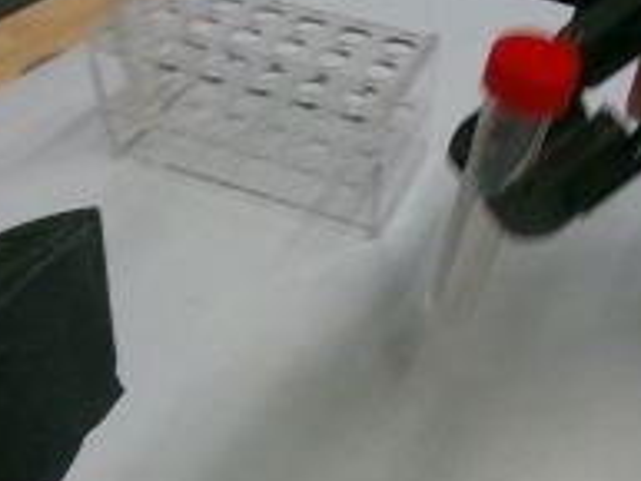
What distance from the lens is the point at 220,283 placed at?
0.337 meters

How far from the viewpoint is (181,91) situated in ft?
1.130

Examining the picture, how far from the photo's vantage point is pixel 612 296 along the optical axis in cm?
32.7

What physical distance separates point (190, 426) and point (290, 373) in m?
0.044

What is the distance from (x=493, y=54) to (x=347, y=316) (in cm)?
18.2

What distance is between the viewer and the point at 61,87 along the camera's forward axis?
446 millimetres

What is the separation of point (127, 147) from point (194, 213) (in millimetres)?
62

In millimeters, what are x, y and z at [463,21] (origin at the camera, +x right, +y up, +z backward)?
(103, 158, -508)

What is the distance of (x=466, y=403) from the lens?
29.0 centimetres

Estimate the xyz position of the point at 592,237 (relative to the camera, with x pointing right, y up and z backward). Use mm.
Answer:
(138, 2, -354)

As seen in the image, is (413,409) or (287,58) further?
(287,58)

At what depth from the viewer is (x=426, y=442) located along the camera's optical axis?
279mm

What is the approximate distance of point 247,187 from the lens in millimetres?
377

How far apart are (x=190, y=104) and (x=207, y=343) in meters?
0.113

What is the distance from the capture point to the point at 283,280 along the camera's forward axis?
0.338 metres

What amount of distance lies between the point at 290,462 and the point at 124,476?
0.060m

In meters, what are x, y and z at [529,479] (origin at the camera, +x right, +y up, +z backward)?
(0.079, -0.089, -0.267)

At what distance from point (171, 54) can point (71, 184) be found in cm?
9.1

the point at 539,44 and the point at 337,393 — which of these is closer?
the point at 539,44

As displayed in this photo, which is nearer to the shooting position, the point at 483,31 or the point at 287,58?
the point at 287,58

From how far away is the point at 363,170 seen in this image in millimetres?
334

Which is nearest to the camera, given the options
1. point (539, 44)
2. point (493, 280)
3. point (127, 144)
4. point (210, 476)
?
point (539, 44)

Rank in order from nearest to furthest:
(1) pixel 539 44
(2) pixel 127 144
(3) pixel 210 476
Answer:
1. (1) pixel 539 44
2. (3) pixel 210 476
3. (2) pixel 127 144
